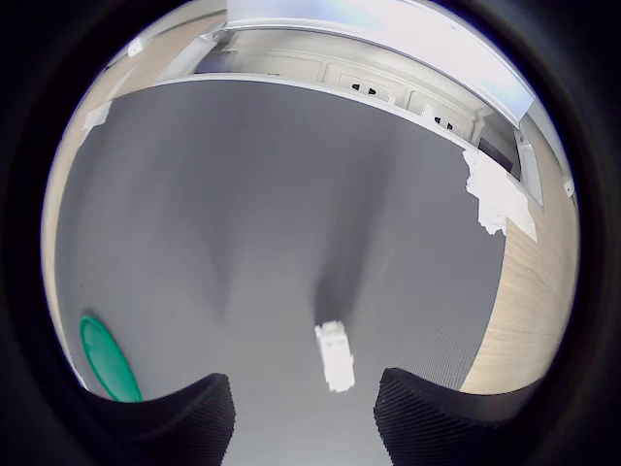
> The surface at (366, 162) is how far from the camera, in millimetres?
approx. 125 mm
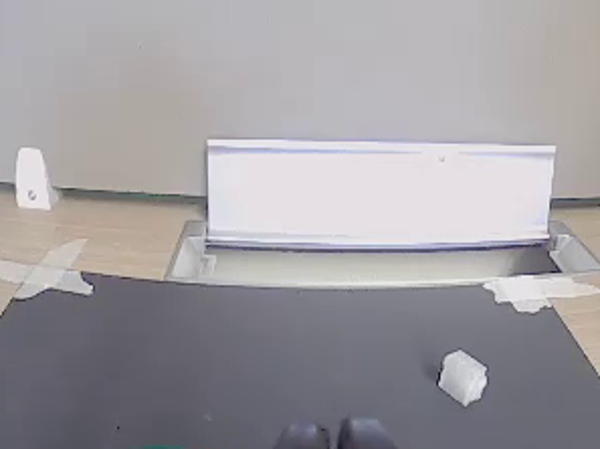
> The surface at (71, 272) is how far from the camera, in millimetres?
approx. 403 mm
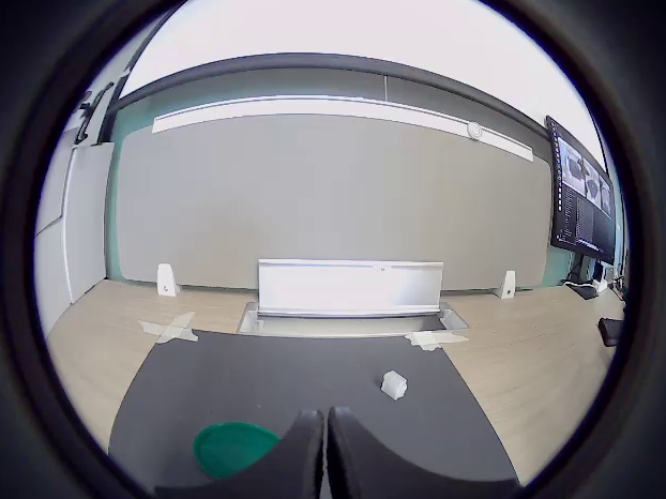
> The surface at (187, 153) is how far from the camera, in millimetres?
approx. 437 mm
